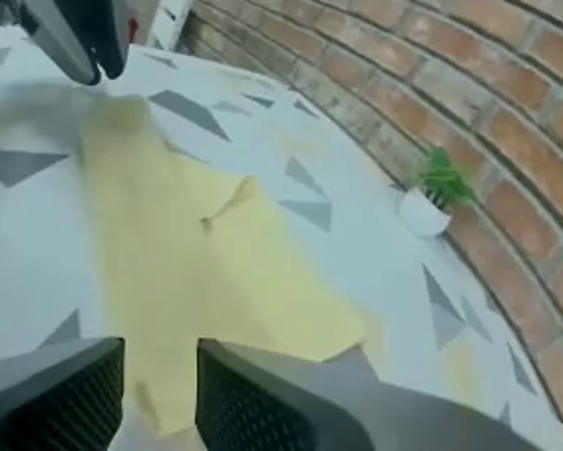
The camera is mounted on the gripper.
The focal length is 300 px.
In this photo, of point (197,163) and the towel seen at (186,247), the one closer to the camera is the towel seen at (186,247).
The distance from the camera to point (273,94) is 0.544 metres.
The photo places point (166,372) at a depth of 0.126 metres.
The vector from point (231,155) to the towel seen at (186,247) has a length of 0.144 metres.
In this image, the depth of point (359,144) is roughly 0.522 metres.
